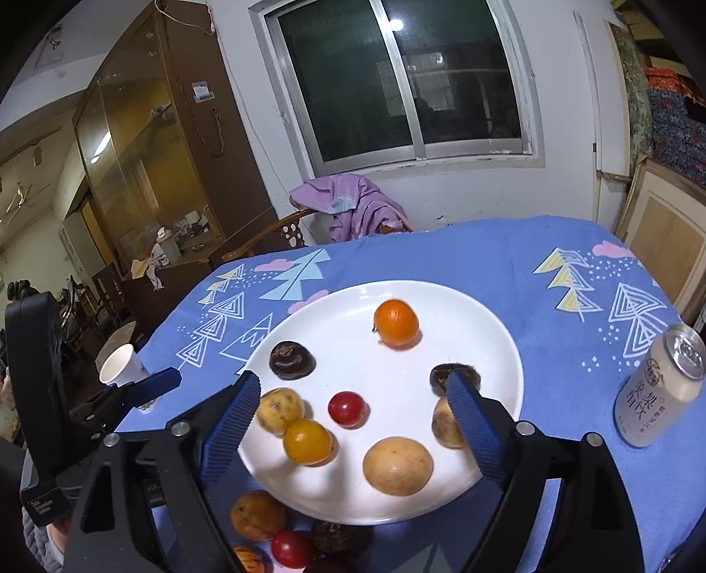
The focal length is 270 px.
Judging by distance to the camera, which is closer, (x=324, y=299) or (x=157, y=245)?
(x=324, y=299)

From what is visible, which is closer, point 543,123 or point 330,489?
point 330,489

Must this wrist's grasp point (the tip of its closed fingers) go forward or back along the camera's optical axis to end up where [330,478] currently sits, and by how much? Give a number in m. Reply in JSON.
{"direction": "forward", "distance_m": 0.047}

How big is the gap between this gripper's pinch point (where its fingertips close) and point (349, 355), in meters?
0.155

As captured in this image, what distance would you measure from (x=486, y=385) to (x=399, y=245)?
29.1 cm

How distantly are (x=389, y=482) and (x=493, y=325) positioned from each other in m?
0.163

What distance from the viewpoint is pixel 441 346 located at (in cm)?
25.6

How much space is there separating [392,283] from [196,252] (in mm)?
1102

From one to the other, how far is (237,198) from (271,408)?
1206 millimetres

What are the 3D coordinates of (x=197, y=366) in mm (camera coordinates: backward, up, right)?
(-340, -96, -228)

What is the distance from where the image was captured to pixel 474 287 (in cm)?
32.0

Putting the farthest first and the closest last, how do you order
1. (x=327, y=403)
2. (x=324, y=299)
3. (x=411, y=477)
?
(x=324, y=299) > (x=327, y=403) > (x=411, y=477)

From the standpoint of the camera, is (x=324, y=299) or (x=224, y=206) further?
(x=224, y=206)

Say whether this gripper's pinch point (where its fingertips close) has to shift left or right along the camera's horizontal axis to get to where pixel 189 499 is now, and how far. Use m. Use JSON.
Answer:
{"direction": "left", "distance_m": 0.040}

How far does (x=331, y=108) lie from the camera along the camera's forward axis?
1130mm

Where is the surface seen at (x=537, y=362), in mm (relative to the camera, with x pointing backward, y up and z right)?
(-211, -59, 174)

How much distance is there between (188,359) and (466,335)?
39.0 cm

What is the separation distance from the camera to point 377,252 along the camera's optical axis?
0.438 metres

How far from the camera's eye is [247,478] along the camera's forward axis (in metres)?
0.193

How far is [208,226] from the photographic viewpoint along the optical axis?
53.02 inches

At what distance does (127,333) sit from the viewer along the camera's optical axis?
1.308 m

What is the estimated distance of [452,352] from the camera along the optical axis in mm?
246

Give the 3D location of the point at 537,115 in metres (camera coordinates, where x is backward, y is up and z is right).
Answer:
(-0.779, 0.814, 0.802)

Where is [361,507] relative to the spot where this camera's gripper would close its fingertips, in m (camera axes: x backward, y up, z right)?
(-0.011, -0.099, 0.003)

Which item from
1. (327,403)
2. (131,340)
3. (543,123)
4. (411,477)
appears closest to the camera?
(411,477)

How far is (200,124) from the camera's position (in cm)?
84.5

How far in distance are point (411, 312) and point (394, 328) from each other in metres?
0.023
